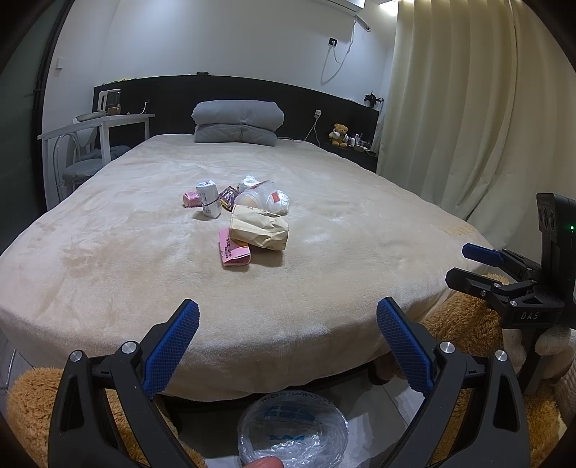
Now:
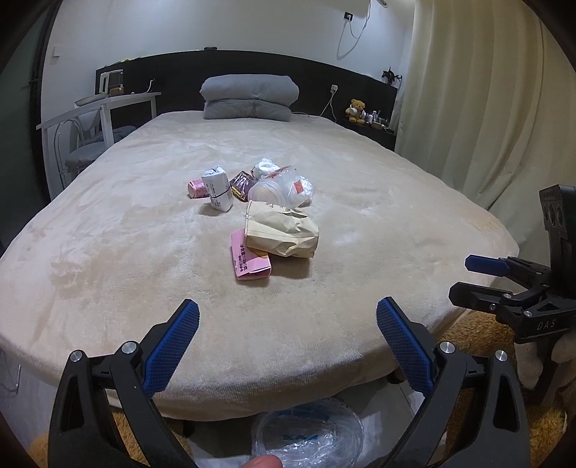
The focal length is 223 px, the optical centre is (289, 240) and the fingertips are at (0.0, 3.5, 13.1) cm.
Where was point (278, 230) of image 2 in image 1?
[256, 226]
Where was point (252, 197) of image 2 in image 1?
[236, 203]
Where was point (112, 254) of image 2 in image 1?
[119, 243]
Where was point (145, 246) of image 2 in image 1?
[148, 239]
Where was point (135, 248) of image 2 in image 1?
[140, 240]
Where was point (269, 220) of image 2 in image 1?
[249, 219]
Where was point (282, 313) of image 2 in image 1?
[259, 292]
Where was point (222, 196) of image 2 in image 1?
[212, 204]
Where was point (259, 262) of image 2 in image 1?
[241, 250]
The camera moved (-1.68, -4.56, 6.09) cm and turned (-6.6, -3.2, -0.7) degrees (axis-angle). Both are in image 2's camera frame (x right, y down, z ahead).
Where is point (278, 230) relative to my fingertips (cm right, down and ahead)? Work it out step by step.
In image 1: (256, 226)
Lens distortion: small
With the camera's turn undone = (256, 226) rotated by (6.6, 3.2, 0.7) degrees = (269, 200)
Disparity in y = 200 - 230 = -30 px
Pixels from centre = 200 - 240 = -40 px
Depth = (focal length * move down - pixels from centre * move ahead) / disparity = (223 * (-4.56) - (-40) * 6.09) / (-30) = (-1016.88 - (-243.6)) / (-30) = -773.28 / (-30) = 25.8 cm
Right of the camera = (x - centre x) * depth / focal length = (278 - 289) * 25.8 / 223 = -1.3 cm
Down from the camera = (y - centre y) * depth / focal length = (230 - 240) * 25.8 / 223 = -1.2 cm
From the fingertips = (right, down, depth) - fingertips = (-1.3, -1.2, 25.8) - (0.0, 3.5, 13.1) = (-1.3, -4.7, 12.7) cm
Would the fingertips close on that exact spot? no
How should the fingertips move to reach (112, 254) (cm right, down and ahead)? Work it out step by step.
In image 1: (119, 243)
Lens distortion: too large to triangulate
Depth by eye ~ 21.1 cm
Right of the camera ~ -21.9 cm
Down from the camera ~ 1.8 cm
From the fingertips = (right, down, depth) - fingertips = (-21.9, 1.8, 21.1) - (0.0, 3.5, 13.1) = (-21.9, -1.7, 8.0) cm
Would the fingertips close on that exact spot? no
